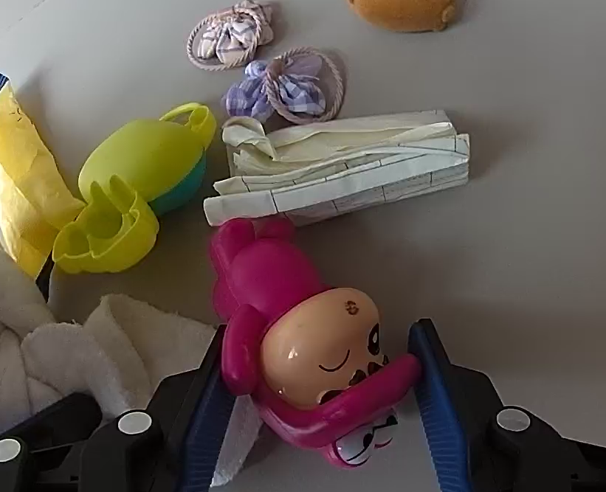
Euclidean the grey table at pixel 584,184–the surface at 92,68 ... 23.8 cm
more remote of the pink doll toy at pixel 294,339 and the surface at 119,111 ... the surface at 119,111
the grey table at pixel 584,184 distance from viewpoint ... 12.8 cm
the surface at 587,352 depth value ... 11.0 cm
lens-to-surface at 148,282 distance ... 15.4 cm
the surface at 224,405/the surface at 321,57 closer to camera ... the surface at 224,405
